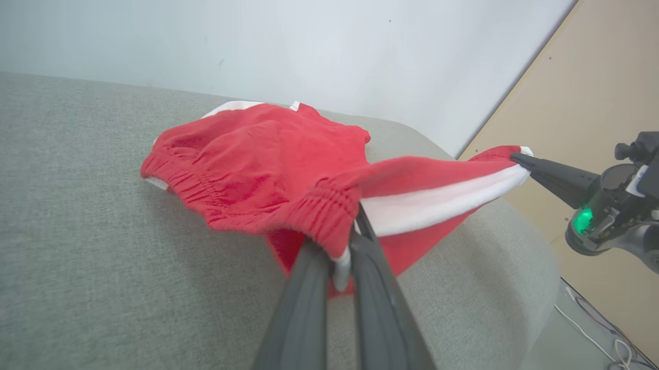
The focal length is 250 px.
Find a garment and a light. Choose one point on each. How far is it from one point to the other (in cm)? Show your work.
Garment: pixel (239, 149), depth ≈ 19.9 cm
Light: pixel (582, 219), depth ≈ 22.3 cm
Gap in the image plane ≈ 31.7 cm
Depth gap = 22.3 - 19.9 = 2.4 cm
Distance = √(gap in the image plane² + depth gap²) = √(31.7² + 2.4²) = 31.8 cm
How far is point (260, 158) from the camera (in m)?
0.211
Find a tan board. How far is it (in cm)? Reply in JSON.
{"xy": [577, 108], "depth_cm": 100.8}
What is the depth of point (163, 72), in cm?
46.1
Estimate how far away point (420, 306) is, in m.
0.222
